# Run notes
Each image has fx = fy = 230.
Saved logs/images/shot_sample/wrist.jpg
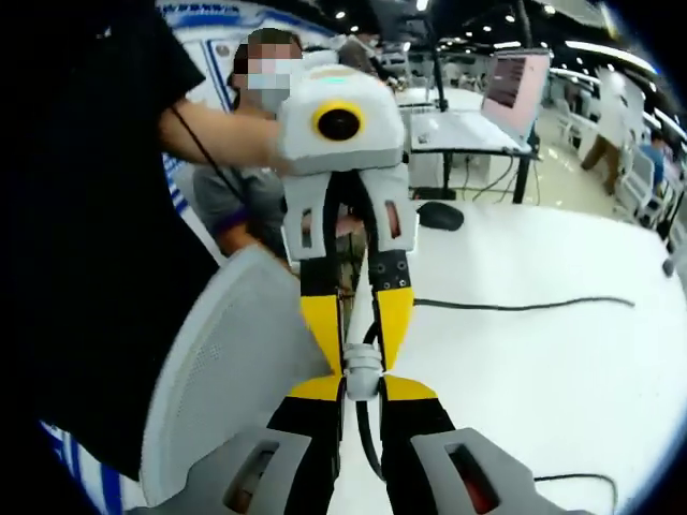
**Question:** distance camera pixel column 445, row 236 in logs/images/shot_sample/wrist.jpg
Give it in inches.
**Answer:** 16.1

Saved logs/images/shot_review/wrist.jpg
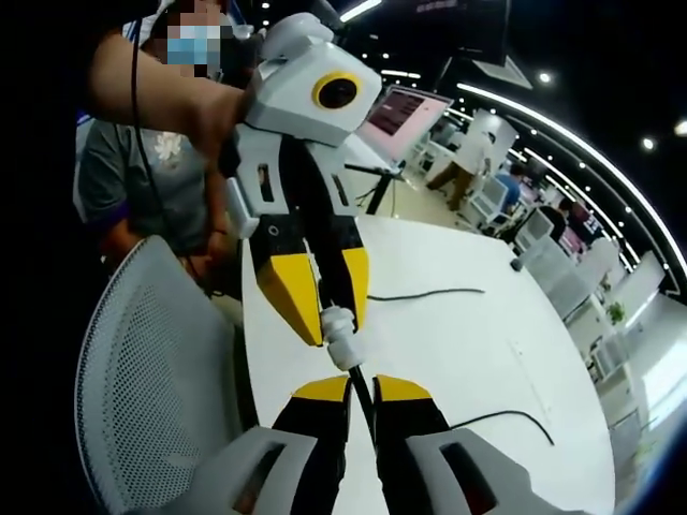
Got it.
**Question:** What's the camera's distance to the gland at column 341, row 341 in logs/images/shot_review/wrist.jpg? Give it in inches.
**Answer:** 4.5

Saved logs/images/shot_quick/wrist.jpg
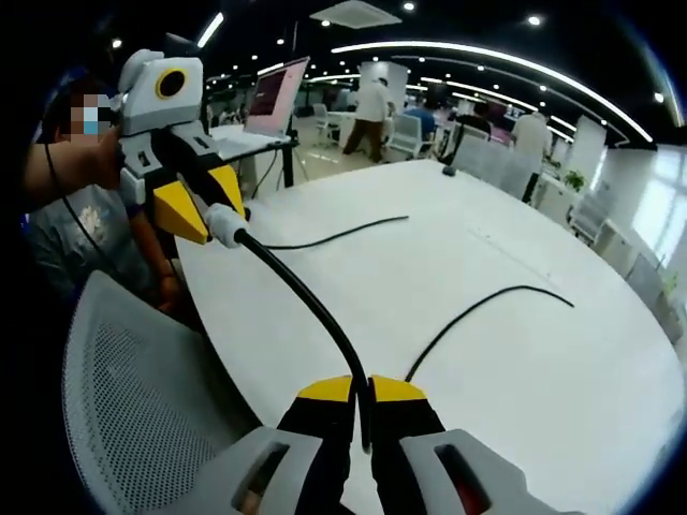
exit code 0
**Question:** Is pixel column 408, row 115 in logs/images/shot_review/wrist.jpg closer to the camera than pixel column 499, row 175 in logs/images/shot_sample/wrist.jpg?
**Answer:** yep

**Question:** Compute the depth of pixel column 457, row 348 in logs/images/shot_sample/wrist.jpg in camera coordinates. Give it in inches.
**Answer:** 10.6

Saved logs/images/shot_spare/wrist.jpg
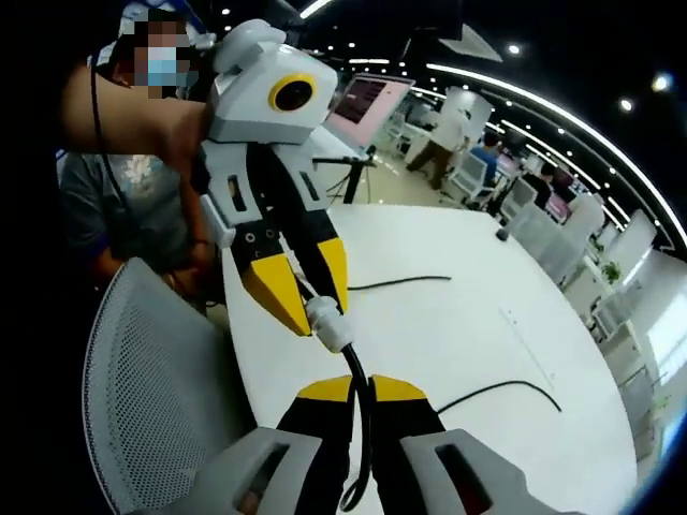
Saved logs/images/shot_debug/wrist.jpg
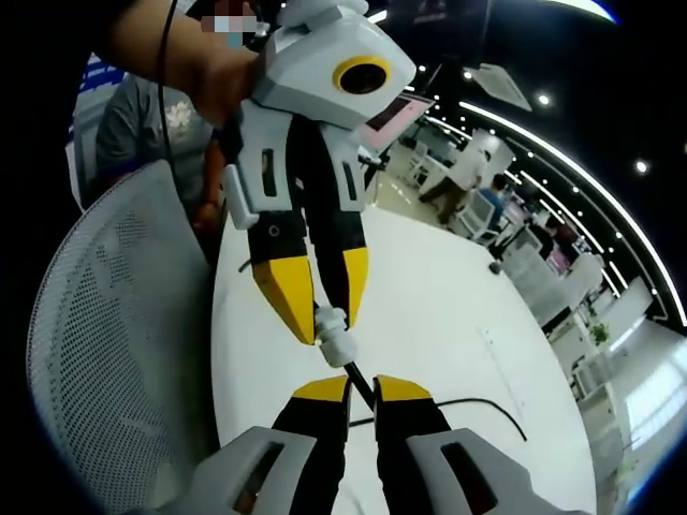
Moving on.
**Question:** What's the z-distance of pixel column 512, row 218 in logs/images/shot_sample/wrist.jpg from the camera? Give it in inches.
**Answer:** 16.1

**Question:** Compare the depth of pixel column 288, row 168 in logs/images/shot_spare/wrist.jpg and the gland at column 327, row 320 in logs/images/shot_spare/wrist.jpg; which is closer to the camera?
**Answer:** gland at column 327, row 320 in logs/images/shot_spare/wrist.jpg

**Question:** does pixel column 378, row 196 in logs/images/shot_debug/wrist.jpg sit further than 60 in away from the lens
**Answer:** yep

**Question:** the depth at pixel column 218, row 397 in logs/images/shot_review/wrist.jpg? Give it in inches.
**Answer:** 8.3

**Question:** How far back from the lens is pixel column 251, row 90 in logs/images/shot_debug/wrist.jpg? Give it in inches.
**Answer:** 3.4

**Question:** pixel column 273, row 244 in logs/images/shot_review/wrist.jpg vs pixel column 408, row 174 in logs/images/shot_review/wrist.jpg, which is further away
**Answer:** pixel column 408, row 174 in logs/images/shot_review/wrist.jpg

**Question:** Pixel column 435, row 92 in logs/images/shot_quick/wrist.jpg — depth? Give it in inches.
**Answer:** 104.2

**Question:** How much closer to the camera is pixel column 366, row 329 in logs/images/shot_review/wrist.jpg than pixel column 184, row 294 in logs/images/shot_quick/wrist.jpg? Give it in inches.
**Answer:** 8.2

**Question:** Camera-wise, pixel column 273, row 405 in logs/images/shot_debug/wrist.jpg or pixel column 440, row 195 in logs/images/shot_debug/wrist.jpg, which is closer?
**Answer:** pixel column 273, row 405 in logs/images/shot_debug/wrist.jpg

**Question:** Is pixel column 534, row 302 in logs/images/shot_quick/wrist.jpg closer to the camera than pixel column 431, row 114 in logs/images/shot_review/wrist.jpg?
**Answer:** yep

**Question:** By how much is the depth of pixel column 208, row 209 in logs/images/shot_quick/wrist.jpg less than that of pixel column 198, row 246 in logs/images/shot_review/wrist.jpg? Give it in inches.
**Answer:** 18.2

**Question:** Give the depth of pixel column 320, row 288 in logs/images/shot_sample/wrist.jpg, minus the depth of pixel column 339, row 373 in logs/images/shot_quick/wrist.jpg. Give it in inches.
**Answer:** -4.5

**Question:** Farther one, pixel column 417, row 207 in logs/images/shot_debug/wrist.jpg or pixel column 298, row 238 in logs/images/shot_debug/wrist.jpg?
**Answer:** pixel column 417, row 207 in logs/images/shot_debug/wrist.jpg

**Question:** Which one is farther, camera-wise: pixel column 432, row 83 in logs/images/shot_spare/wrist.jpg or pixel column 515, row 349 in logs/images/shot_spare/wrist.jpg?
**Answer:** pixel column 432, row 83 in logs/images/shot_spare/wrist.jpg

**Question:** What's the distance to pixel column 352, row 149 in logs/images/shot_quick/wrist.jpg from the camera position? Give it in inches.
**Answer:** 140.8

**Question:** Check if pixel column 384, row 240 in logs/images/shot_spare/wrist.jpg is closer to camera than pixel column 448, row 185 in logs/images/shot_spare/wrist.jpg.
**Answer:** yep

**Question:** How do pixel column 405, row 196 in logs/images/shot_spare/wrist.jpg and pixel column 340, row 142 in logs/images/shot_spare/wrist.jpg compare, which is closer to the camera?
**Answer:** pixel column 340, row 142 in logs/images/shot_spare/wrist.jpg

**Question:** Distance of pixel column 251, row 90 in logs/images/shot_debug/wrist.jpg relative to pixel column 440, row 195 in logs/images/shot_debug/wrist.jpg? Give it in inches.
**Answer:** 158.8

